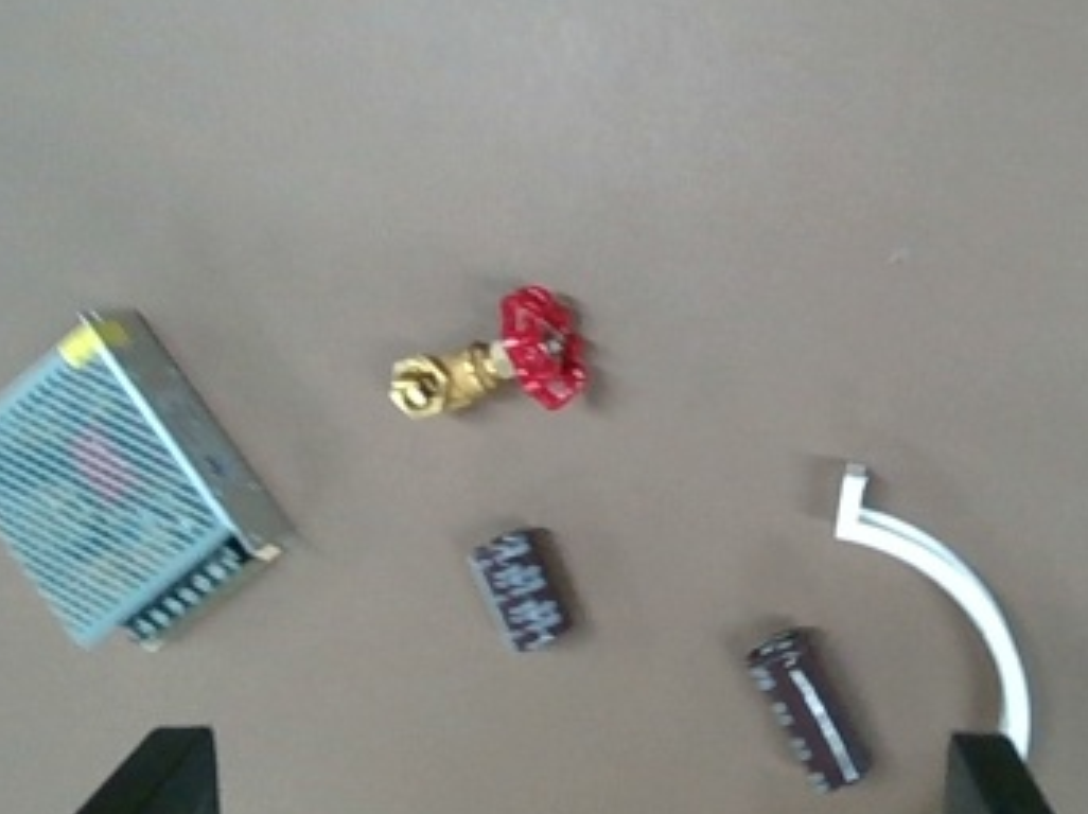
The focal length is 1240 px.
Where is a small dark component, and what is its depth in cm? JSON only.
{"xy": [526, 589], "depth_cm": 51.7}
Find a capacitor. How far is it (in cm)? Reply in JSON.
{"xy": [806, 710], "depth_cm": 50.0}
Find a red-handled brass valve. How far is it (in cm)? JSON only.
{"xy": [529, 357], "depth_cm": 48.7}
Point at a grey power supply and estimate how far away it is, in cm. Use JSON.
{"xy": [109, 481], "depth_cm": 53.9}
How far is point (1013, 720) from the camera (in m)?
0.491
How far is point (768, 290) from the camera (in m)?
0.513
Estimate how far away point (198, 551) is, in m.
0.532
